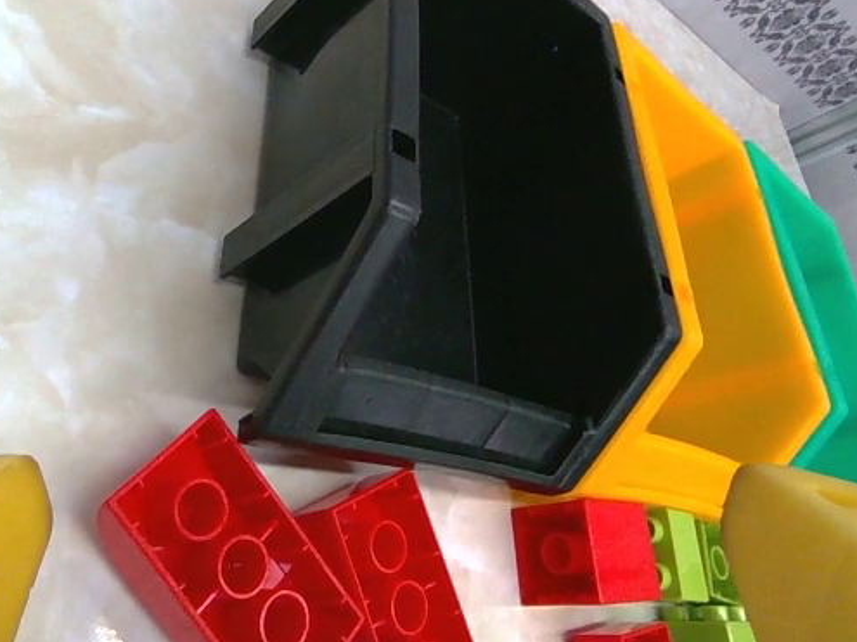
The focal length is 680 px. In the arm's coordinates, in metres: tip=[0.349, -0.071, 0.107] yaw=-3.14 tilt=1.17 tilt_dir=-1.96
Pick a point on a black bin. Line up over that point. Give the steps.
Black bin: pixel (357, 276)
Where the gripper would land: (146, 550)
Error right in the picture ≈ 0.015 m
Error up in the picture ≈ 0.051 m
Picture right, in the arm's axes = (cos(yaw), sin(yaw)) = (cos(-3.14), sin(-3.14)) = (-1.000, -0.002)
Picture up, in the arm's axes = (-sin(yaw), cos(yaw)) = (0.002, -1.000)
Move = error right × picture right + error up × picture up = 0.015 × (-1.000, -0.002) + 0.051 × (0.002, -1.000) = (-0.015, -0.051) m
New position = tip + move = (0.349, -0.071) + (-0.015, -0.051) = (0.334, -0.122) m
Length of the move = √((-0.015)² + (-0.051)²) = 0.053 m
Lined up already (within 0.02 m)? 0.053 ≥ 0.02, so no
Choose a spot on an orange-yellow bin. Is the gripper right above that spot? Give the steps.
Orange-yellow bin: pixel (703, 258)
Where the gripper would land: (146, 550)
Error right in the picture ≈ 0.239 m
Error up in the picture ≈ 0.153 m
Picture right, in the arm's axes = (cos(yaw), sin(yaw)) = (cos(-3.14), sin(-3.14)) = (-1.000, -0.002)
Picture up, in the arm's axes = (-sin(yaw), cos(yaw)) = (0.002, -1.000)
Move = error right × picture right + error up × picture up = 0.239 × (-1.000, -0.002) + 0.153 × (0.002, -1.000) = (-0.239, -0.153) m
New position = tip + move = (0.349, -0.071) + (-0.239, -0.153) = (0.110, -0.224) m
Length of the move = √((-0.239)² + (-0.153)²) = 0.284 m
Lined up (within 0.02 m)? 0.284 ≥ 0.02, so no
